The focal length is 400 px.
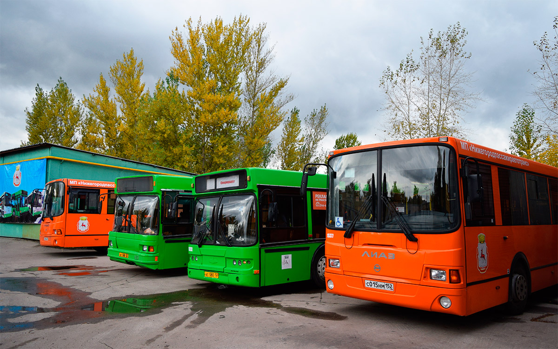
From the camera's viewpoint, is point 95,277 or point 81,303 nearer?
point 81,303

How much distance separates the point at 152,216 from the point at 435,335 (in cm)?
820

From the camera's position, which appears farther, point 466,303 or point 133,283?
point 133,283

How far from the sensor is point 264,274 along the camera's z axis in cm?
874

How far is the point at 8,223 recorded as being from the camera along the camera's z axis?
25.0m

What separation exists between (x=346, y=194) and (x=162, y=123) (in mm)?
21379

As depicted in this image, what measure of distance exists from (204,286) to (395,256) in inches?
236

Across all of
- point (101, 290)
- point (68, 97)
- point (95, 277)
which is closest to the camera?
point (101, 290)

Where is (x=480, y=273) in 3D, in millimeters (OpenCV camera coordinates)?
(3054, 1504, 6137)

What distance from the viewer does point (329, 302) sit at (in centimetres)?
845

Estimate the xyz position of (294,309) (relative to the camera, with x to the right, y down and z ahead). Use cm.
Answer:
(30, 260, 779)

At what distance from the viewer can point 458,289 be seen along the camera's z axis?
221 inches

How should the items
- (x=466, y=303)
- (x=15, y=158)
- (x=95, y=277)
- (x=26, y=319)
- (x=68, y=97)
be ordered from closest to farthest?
(x=466, y=303)
(x=26, y=319)
(x=95, y=277)
(x=15, y=158)
(x=68, y=97)

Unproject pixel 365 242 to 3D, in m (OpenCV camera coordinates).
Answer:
(1.41, 1.11, 6.59)

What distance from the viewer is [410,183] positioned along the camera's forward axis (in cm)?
624

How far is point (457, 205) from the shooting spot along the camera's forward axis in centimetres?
583

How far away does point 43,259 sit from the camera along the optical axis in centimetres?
1634

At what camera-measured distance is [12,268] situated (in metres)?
13.4

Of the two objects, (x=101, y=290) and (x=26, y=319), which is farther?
(x=101, y=290)

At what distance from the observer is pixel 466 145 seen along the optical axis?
6.33 m

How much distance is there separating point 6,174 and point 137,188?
19186 mm

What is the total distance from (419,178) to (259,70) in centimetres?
2465

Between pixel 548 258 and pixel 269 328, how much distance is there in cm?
632
